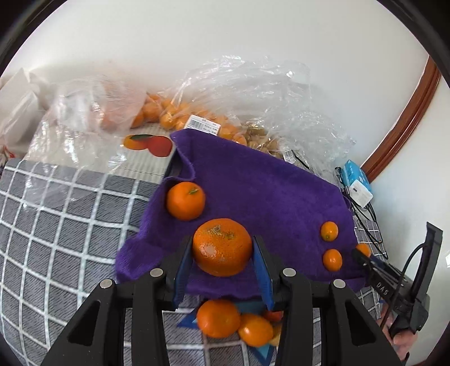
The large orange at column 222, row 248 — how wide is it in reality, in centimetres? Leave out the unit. 3.8
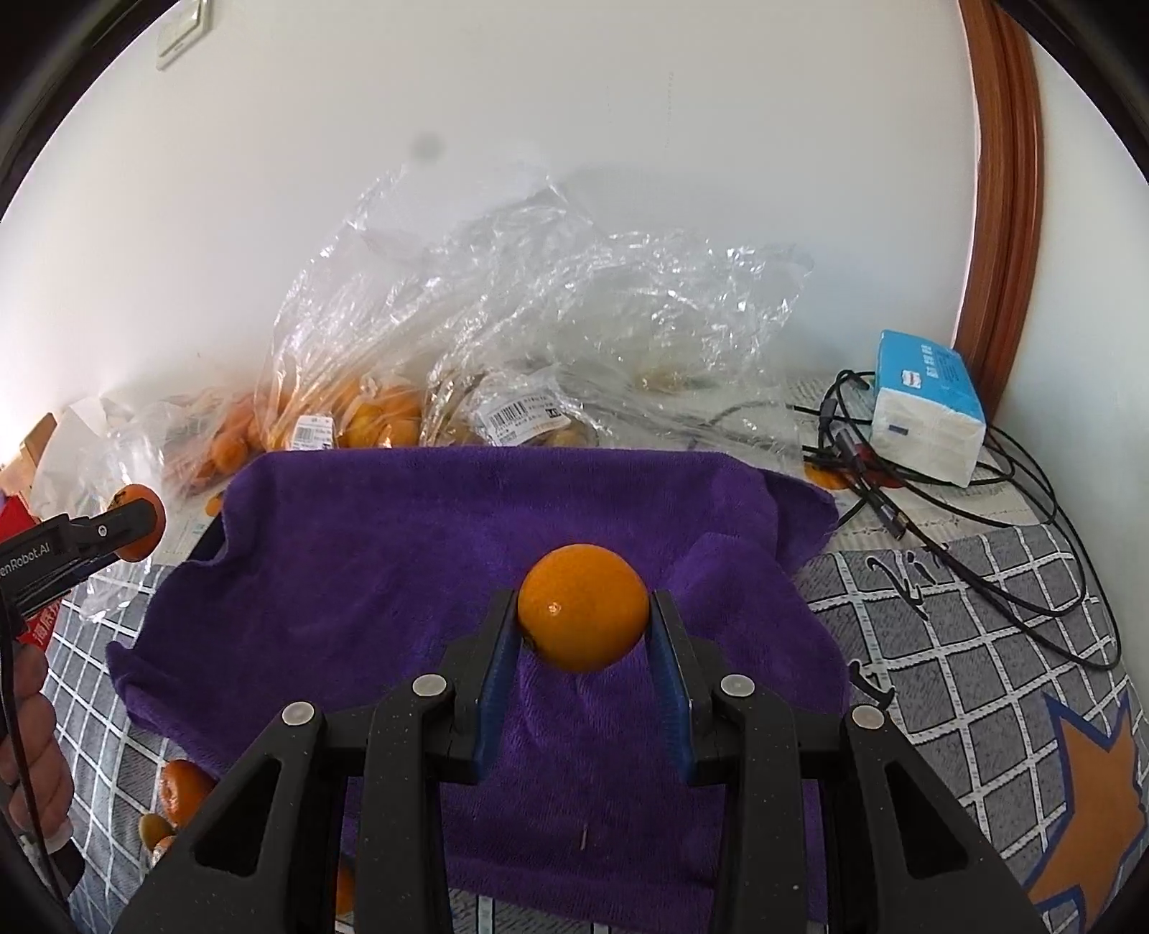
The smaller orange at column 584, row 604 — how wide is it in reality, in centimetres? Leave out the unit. 3.1
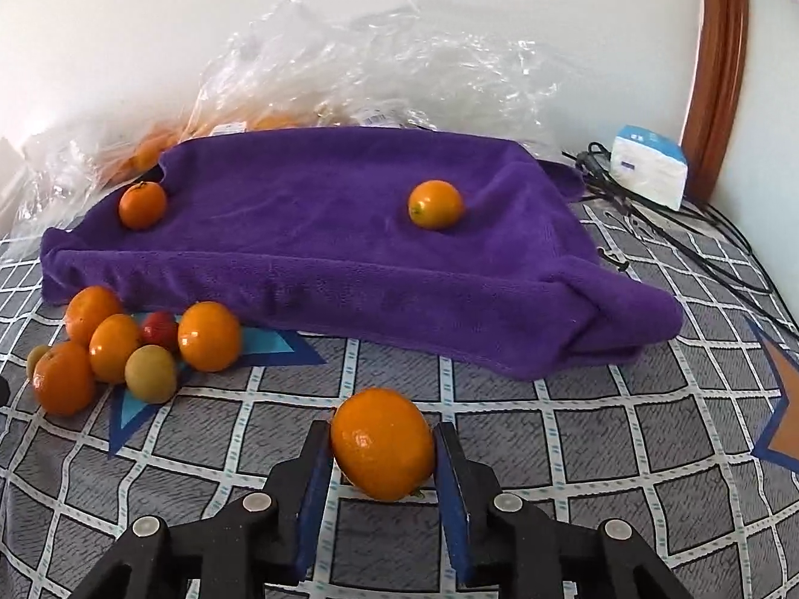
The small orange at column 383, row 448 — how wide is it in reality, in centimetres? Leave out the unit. 2.8
